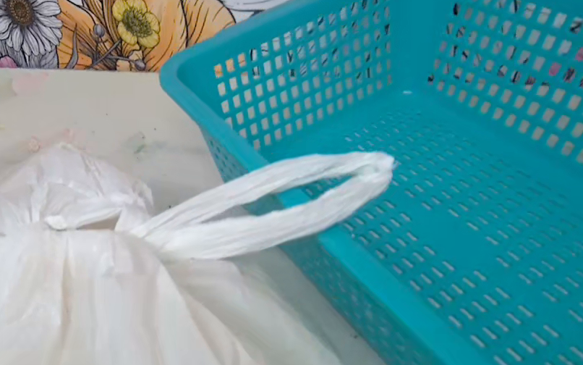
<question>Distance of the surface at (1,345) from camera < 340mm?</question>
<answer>yes</answer>
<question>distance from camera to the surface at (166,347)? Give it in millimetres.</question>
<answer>It's roughly 169mm from the lens.</answer>
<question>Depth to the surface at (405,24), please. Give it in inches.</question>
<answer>Its depth is about 18.5in.</answer>
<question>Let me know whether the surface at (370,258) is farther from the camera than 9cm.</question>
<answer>yes</answer>
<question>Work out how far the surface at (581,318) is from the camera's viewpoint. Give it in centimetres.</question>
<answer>It's roughly 33.5cm from the lens.</answer>
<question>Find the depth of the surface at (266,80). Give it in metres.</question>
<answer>Its depth is about 0.412m.</answer>
